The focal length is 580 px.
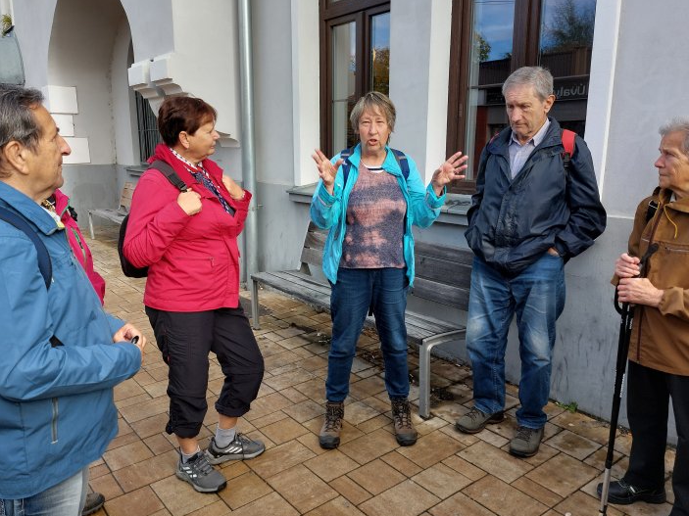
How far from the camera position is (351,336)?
311 centimetres

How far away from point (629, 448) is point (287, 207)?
367 cm

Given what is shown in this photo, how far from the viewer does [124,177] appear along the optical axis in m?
10.3

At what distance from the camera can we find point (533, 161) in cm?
285

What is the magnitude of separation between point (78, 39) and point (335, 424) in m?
9.02

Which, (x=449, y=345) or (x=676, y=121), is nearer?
(x=676, y=121)

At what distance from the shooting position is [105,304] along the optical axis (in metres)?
5.77

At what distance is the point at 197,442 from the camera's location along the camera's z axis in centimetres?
309

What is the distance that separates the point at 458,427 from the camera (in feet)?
10.9

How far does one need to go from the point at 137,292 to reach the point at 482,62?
4.28 m

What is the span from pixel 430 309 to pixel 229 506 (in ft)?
7.48

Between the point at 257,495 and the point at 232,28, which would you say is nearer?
the point at 257,495

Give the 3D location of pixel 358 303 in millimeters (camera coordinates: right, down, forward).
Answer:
(71, 237, 3066)

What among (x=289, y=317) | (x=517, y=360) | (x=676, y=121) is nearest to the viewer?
(x=676, y=121)

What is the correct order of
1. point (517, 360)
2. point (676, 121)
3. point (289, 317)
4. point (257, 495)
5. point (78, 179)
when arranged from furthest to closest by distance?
point (78, 179) → point (289, 317) → point (517, 360) → point (257, 495) → point (676, 121)

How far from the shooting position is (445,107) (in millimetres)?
4239

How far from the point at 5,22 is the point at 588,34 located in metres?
11.5

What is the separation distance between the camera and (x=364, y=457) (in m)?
3.05

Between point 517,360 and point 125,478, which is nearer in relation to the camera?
point 125,478

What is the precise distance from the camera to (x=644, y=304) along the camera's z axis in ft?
7.51

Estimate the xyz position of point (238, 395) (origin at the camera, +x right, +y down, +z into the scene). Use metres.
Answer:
(-0.51, 0.67, 2.82)

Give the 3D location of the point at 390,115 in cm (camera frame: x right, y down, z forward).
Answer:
(23, -73, 295)

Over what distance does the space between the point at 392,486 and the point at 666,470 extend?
1.35 m
